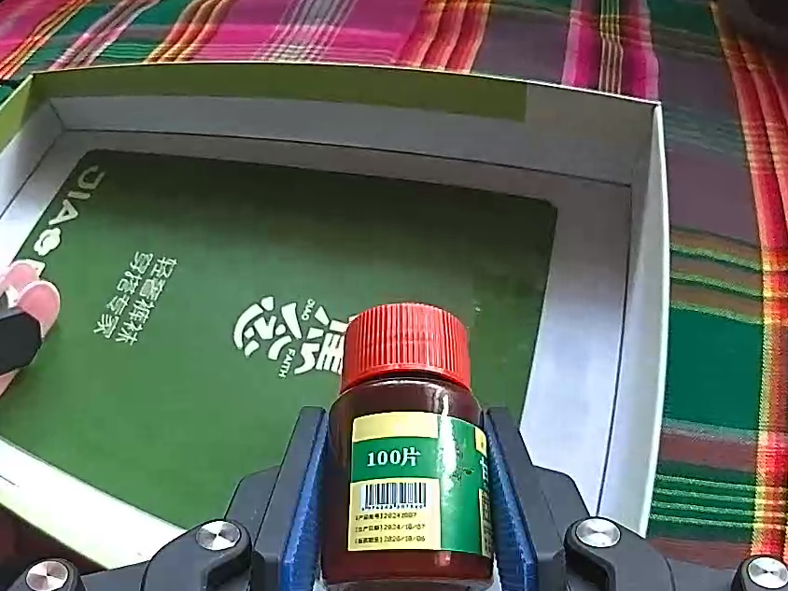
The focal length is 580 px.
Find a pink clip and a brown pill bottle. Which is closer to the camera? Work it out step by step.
Pink clip: pixel (21, 284), depth ≈ 15.7 cm
Brown pill bottle: pixel (405, 495), depth ≈ 9.3 cm
Compare the depths: 9.3 < 15.7
Closer to the camera: brown pill bottle
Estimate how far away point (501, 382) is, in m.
0.142
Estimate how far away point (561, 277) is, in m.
0.155
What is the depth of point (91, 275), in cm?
17.4
